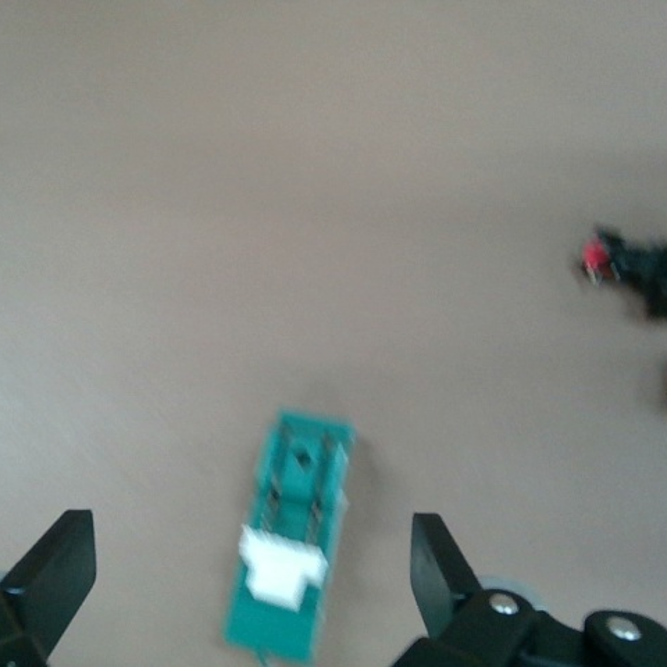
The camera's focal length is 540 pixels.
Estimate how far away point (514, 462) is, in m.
0.303
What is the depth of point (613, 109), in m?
0.400
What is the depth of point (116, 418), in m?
0.333
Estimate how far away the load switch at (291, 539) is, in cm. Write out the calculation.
Physical size ≈ 4.6 cm
Opposite edges: (243, 528), (335, 549)
Apparent size = √((335 - 243)² + (549 - 528)²) = 94 px
Distance = focal length × physical size / apparent size = 540 × 4.6 / 94 = 26.4 cm
